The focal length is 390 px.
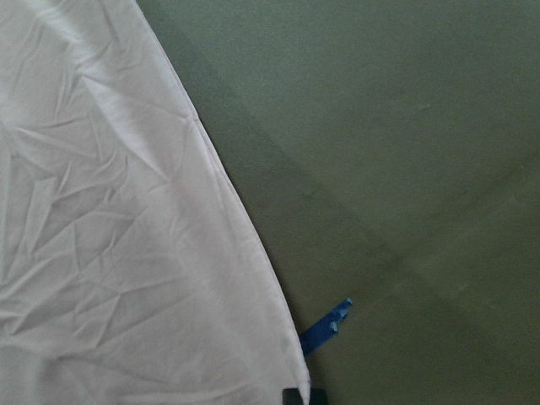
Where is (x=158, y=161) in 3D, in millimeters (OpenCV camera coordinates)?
(-62, -22, 216)

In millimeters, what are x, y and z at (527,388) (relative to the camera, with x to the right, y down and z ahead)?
(115, 84, 174)

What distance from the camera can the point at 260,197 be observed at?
20.4 cm

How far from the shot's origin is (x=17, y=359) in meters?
0.215

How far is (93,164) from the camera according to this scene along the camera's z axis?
0.729 feet

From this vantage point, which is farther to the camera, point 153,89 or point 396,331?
point 153,89

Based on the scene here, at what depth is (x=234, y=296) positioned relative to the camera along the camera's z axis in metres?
0.199

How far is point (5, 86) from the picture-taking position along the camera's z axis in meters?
0.238

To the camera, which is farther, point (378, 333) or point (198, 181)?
point (198, 181)

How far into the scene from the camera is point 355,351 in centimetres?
18.8

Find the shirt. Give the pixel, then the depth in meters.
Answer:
(110, 237), 0.215 meters

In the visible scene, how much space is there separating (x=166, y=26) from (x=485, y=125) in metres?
0.181

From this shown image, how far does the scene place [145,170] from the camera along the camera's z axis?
0.216m

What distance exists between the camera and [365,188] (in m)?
0.196

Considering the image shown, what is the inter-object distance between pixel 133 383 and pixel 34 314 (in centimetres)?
7.0

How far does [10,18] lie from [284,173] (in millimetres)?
202

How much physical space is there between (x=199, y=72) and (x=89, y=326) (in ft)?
0.498
